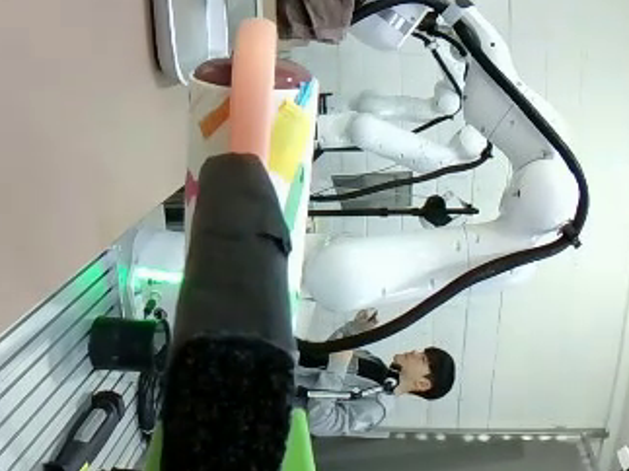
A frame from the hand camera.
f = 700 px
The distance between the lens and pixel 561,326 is 419.8 centimeters.
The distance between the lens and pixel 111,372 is 103.1 centimeters.
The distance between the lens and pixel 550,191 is 102.3 centimeters.
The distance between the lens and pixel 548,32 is 364.9 centimeters.
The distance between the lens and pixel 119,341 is 97.2 centimeters.
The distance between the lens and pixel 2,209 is 47.5 centimeters.
